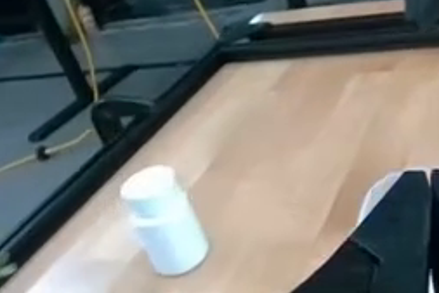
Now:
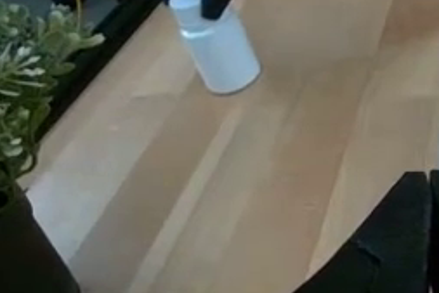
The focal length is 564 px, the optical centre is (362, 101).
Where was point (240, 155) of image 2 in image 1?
out of view
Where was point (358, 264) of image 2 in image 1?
on the gripper
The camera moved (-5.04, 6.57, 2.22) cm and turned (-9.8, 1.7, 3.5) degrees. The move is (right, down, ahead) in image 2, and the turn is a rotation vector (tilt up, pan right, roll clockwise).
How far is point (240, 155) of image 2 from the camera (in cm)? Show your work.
Same point in image 1: out of view, so can't triangulate
Depth by eye ≈ 34.3 cm
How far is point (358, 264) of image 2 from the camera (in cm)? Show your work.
Same point in image 1: it moves with the camera, so can't triangulate
Depth by eye ≈ 6.8 cm
